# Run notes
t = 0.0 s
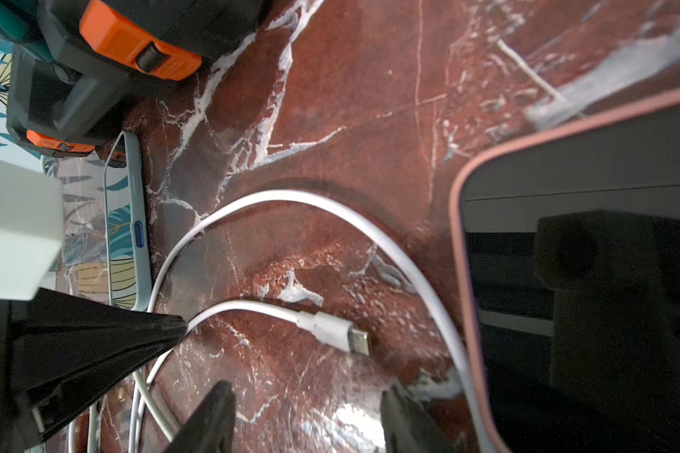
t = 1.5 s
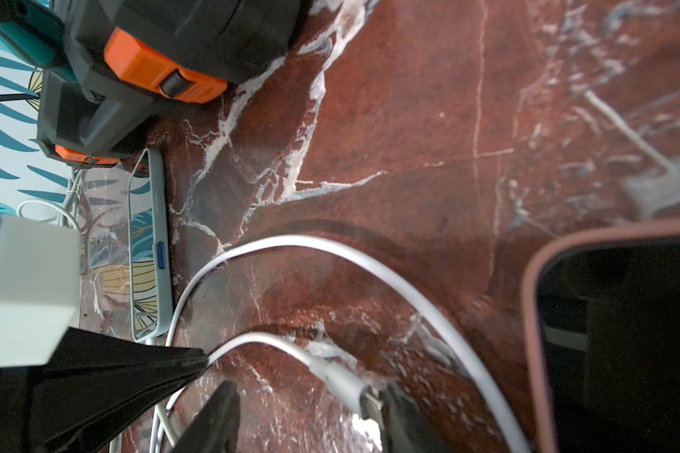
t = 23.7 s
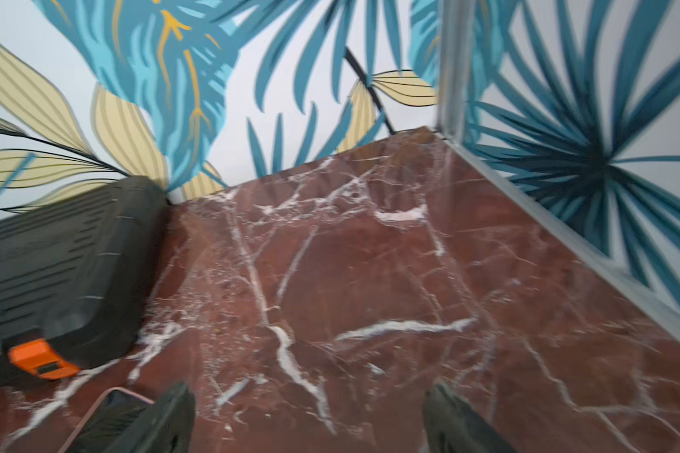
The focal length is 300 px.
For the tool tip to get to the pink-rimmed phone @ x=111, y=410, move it 192 mm to the left, 190 mm down and 119 mm forward.
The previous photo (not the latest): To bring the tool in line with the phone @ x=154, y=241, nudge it left.
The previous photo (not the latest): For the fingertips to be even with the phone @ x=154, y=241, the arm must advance 139 mm.
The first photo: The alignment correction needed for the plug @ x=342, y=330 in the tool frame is 12 mm to the right and 8 mm up.
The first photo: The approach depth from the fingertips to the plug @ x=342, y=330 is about 19 mm.
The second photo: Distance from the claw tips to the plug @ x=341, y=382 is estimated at 16 mm.
